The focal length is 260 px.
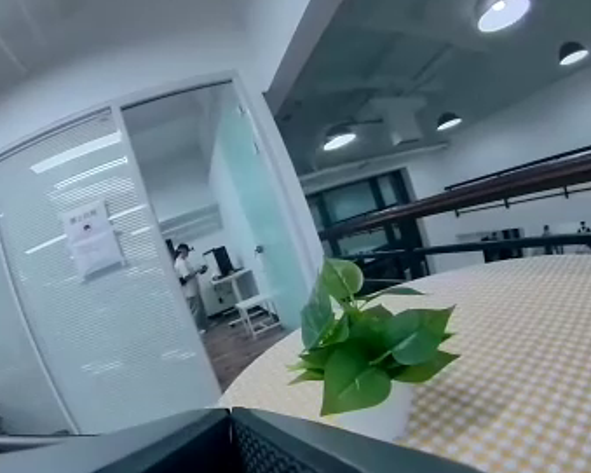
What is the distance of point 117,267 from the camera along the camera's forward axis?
56.00 inches

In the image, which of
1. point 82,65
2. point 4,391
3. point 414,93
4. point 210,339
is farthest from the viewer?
point 414,93

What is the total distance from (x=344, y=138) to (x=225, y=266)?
2690 millimetres

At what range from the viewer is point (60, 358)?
1.163m

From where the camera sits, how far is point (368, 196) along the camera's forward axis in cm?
638.1

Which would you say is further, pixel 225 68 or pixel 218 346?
pixel 218 346

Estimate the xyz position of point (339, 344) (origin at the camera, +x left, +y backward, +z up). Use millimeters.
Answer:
(-45, -242, -101)

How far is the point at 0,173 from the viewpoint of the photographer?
1.136 metres

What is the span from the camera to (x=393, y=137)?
4.371 m

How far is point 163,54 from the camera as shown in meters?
1.689

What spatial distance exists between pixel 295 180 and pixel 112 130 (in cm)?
135.3

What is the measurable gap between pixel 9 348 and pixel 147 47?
2474 mm

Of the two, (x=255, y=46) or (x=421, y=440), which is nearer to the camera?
(x=421, y=440)

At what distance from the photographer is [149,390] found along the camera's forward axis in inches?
54.51

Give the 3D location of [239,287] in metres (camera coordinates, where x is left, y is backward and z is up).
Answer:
(0.869, -4.036, -0.796)

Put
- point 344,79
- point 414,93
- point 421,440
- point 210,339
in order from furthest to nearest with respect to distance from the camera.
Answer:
point 414,93 → point 344,79 → point 210,339 → point 421,440

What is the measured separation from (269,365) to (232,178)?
2.423m

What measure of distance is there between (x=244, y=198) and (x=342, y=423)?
239.0 cm

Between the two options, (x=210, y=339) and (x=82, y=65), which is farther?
(x=210, y=339)

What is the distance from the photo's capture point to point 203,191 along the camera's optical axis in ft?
13.355

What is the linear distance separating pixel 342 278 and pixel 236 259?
4.204m

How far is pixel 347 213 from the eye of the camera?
6116 millimetres

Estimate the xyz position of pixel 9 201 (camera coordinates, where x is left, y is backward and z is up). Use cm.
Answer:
(190.3, -114.9, 34.0)
